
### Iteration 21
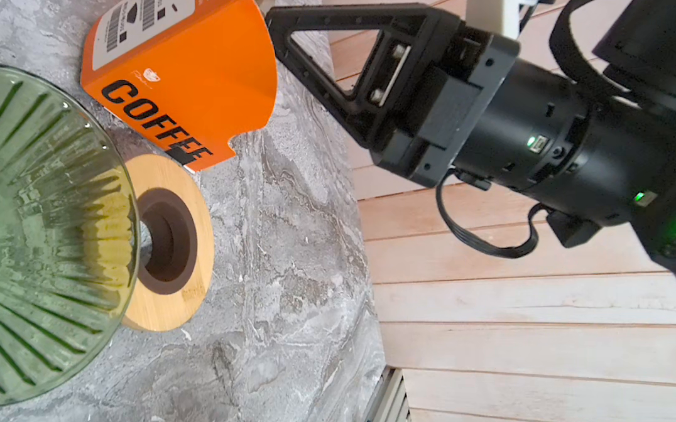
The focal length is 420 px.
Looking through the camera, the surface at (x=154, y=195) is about 0.233 m away.

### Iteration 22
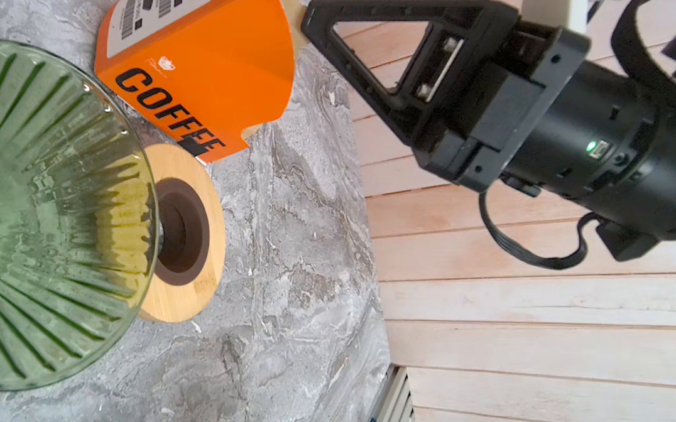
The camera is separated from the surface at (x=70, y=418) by 0.186 m.
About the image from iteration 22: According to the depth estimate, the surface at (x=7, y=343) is 0.107 m from the camera.

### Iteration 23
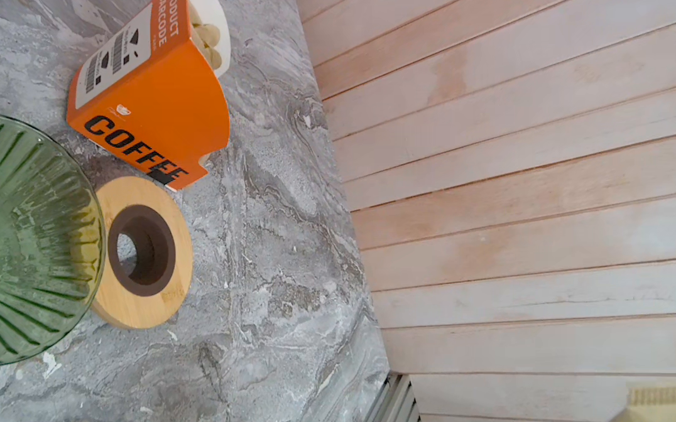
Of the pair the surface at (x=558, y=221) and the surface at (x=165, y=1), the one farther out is the surface at (x=558, y=221).
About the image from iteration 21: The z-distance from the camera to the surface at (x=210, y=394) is 0.302 m.
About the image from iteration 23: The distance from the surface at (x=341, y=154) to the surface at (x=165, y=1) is 0.534 m.

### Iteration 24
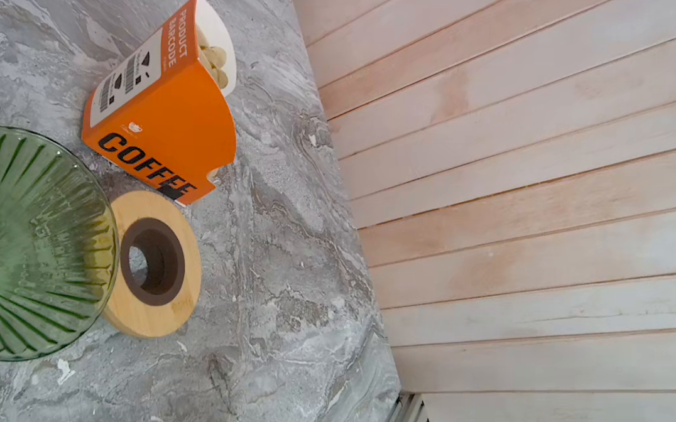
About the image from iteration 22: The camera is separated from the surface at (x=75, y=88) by 0.124 m.

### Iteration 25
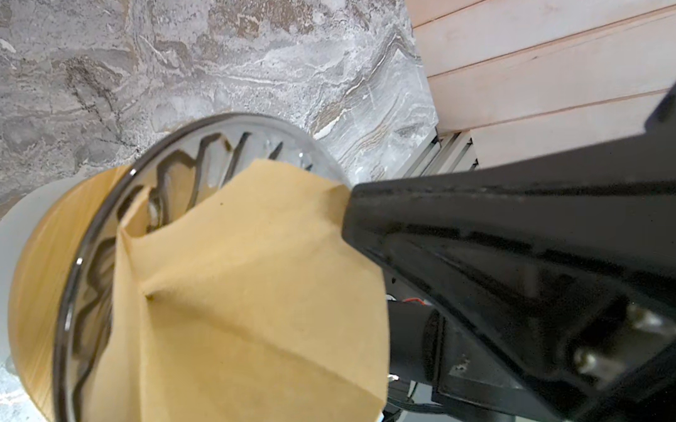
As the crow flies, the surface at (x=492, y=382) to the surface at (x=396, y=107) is 0.269 m.
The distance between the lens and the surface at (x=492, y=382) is 0.335 m.
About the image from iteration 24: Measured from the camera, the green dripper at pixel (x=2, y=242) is 0.208 m away.
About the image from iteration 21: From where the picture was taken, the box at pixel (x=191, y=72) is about 0.216 m away.
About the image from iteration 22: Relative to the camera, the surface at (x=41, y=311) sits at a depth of 0.127 m.
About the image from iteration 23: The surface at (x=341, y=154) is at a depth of 0.759 m.
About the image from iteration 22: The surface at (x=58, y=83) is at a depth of 0.120 m.
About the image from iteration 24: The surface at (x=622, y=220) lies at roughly 0.664 m from the camera.
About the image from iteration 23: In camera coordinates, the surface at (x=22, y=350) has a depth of 0.143 m.
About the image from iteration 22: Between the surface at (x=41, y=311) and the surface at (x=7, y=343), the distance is 0.021 m.
